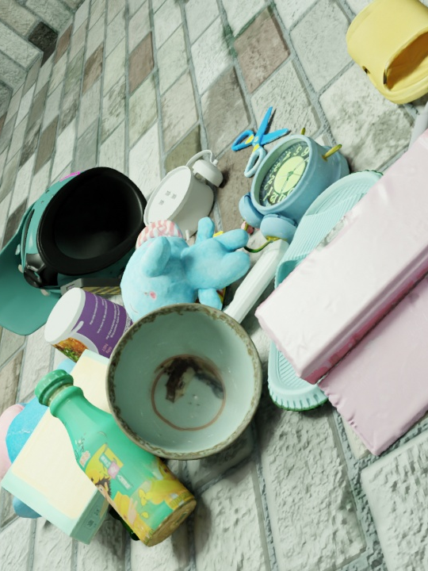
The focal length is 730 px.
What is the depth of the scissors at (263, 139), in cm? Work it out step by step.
Opposite edges: (244, 175), (290, 129)
Physical size across the view ≈ 9.3 cm
Size in pixels = sqrt((290 - 244)^2 + (175 - 129)^2) = 65 px
Depth = focal length * physical size / size in pixels = 730 * 9.3 / 65 = 104.4 cm
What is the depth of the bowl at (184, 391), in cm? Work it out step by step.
Opposite edges: (106, 381), (262, 381)
Physical size across the view ≈ 16.6 cm
Size in pixels = 262 - 106 = 156 px
Depth = focal length * physical size / size in pixels = 730 * 16.6 / 156 = 77.7 cm
